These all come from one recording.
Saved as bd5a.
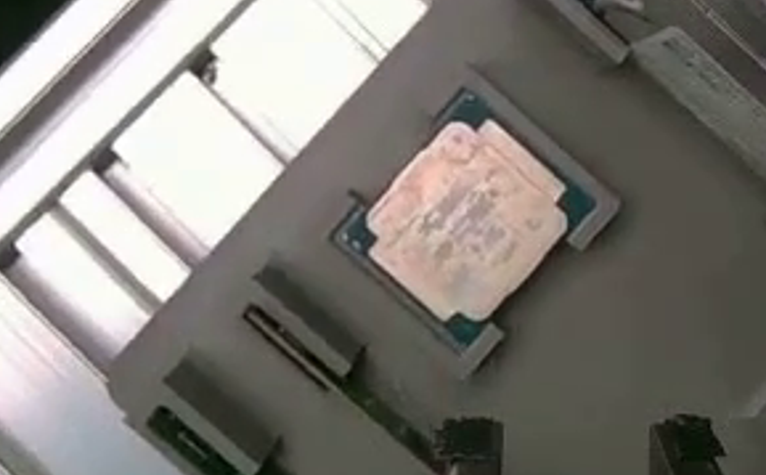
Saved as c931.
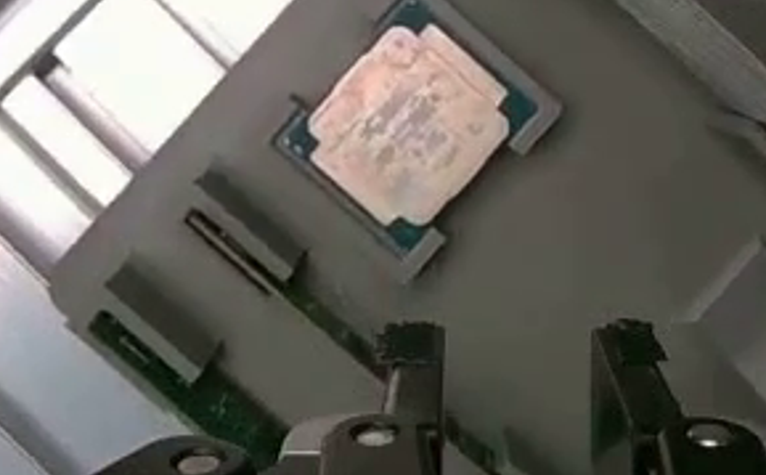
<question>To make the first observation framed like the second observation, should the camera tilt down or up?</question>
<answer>Down</answer>
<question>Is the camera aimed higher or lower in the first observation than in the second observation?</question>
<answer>Higher</answer>
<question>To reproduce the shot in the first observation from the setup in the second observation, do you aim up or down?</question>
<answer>Up</answer>
